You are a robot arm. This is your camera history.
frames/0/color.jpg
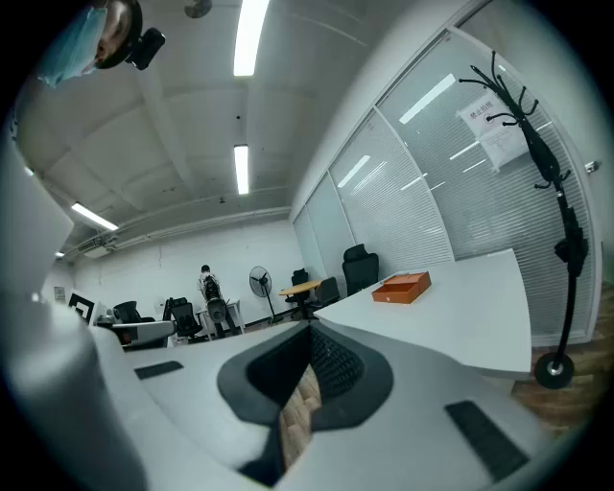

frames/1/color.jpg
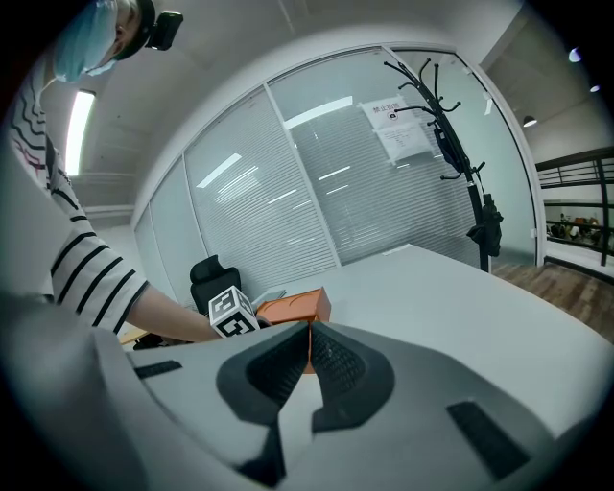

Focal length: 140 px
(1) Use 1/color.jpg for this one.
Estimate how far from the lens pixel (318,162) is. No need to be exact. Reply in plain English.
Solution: That's 3 feet.
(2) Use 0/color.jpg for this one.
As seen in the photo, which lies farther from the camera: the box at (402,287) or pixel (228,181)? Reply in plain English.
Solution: Looks like pixel (228,181).
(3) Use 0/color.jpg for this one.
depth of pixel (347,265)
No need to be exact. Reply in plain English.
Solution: Estimated at 6 feet.
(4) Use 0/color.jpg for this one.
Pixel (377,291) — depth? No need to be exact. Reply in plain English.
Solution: Maybe 3 feet.
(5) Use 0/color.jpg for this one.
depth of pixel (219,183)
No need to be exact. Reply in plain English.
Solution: About 11 feet from the camera.
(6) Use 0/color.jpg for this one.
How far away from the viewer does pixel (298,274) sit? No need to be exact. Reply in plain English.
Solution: That's 12 feet.
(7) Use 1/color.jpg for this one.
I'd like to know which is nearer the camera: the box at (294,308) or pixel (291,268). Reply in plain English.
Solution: The box at (294,308), by the look of it.
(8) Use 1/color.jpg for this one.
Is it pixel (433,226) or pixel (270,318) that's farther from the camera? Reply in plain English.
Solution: Pixel (433,226), I'd say.
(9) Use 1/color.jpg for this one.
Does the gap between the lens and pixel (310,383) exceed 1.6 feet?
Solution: no
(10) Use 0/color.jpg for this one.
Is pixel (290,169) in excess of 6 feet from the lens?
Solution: yes
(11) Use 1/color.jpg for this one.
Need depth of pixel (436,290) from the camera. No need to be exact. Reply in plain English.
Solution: Approximately 1 foot.
